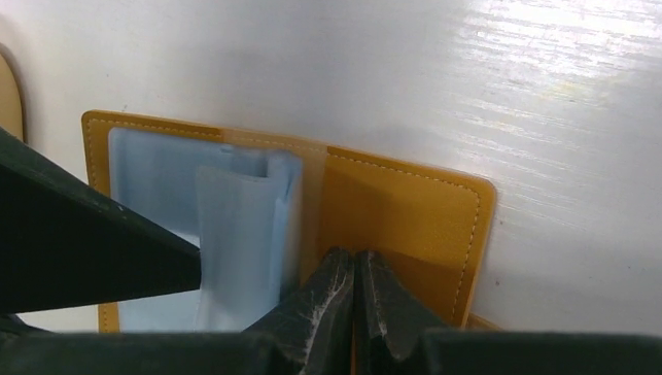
Can you tell me which is farther away, point (585, 329) or point (73, 285)?
Point (73, 285)
Tell me which of point (443, 27) and point (175, 40) is more distant from the lens.
Point (175, 40)
I'm trying to tell which is farther from the camera, point (606, 298) or point (377, 107).
Point (377, 107)
